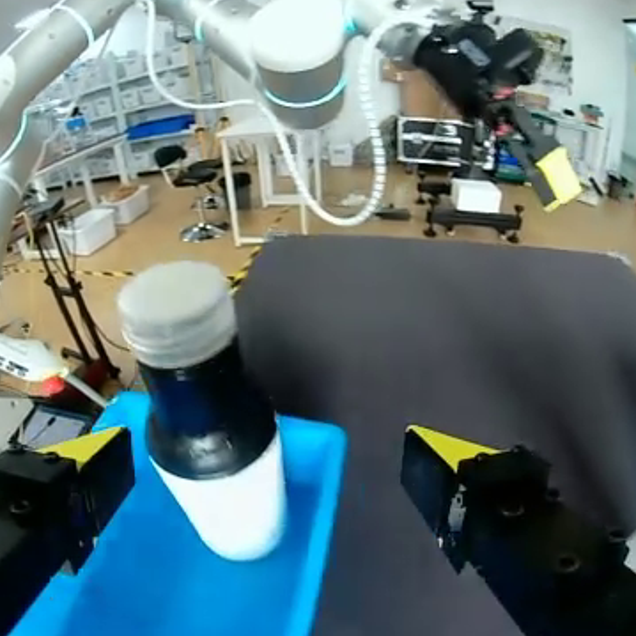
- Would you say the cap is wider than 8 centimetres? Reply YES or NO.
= NO.
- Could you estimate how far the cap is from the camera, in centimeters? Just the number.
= 11.5
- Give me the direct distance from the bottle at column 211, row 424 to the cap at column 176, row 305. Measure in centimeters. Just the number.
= 4.9
